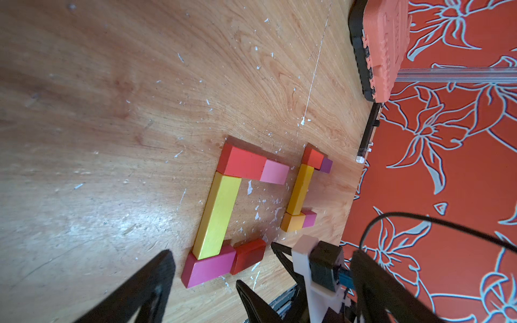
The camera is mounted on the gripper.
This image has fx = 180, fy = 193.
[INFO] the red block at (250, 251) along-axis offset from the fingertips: 11.3 centimetres
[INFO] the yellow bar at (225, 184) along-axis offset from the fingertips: 10.0 centimetres
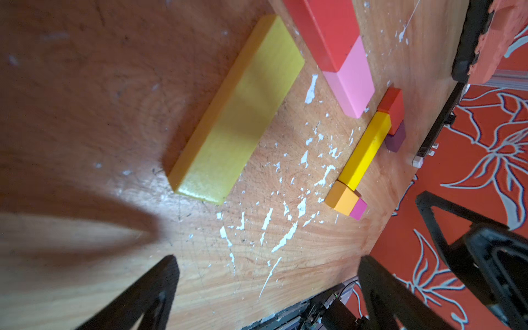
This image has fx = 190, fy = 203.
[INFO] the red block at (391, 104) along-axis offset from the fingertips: 15.1 centimetres
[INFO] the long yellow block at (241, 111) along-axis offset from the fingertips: 2.7 centimetres
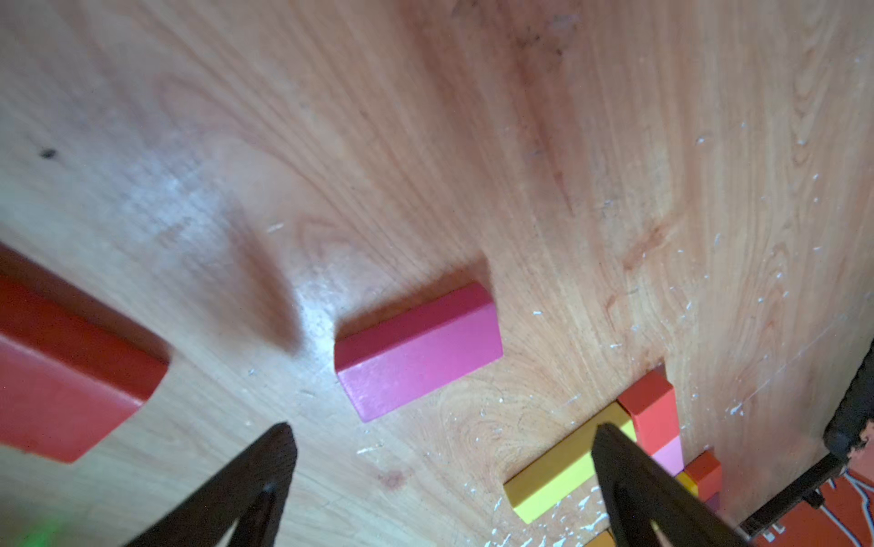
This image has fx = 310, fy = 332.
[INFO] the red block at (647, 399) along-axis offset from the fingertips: 7.1 centimetres
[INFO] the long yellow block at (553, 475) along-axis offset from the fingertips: 5.0 centimetres
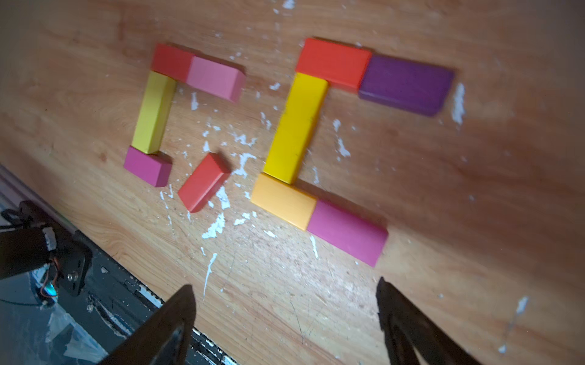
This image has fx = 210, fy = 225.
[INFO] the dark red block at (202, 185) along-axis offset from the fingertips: 13.0 centimetres
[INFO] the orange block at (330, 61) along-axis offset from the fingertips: 13.4 centimetres
